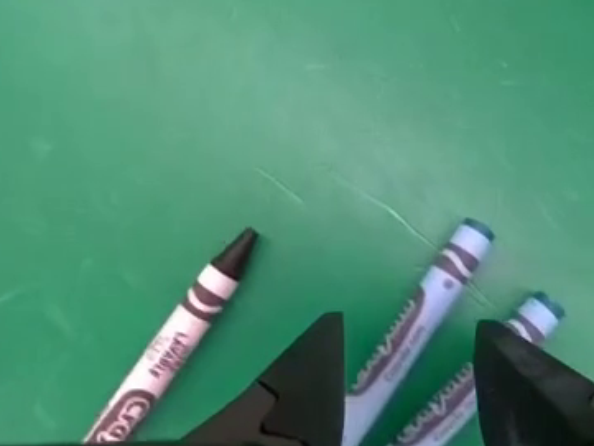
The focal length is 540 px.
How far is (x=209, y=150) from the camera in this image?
128 millimetres

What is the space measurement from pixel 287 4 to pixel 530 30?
5.7cm

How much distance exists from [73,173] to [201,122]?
33mm

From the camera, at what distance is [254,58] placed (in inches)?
5.12

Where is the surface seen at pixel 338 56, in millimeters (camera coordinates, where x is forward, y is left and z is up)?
(126, -10, 39)

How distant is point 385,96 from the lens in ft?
0.40

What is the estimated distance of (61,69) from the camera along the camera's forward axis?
0.455 feet

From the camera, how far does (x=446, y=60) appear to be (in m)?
0.12

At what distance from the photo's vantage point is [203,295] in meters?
0.12

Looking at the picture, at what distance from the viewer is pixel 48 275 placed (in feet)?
0.43

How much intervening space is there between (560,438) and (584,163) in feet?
0.23

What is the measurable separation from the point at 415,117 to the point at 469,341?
0.170 feet

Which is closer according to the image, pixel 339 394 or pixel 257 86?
pixel 339 394

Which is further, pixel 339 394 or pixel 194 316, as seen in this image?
pixel 194 316

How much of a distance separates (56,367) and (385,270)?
78 millimetres

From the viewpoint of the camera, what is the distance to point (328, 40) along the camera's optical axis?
127 millimetres

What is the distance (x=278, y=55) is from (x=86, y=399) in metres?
0.09

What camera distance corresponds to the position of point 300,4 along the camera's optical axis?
0.13 metres

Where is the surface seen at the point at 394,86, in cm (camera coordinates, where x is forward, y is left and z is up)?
(12.3, -2.3, 3.1)

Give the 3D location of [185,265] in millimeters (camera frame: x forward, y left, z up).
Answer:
(125, 25, -10)

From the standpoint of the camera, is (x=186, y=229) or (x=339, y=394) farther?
(x=186, y=229)
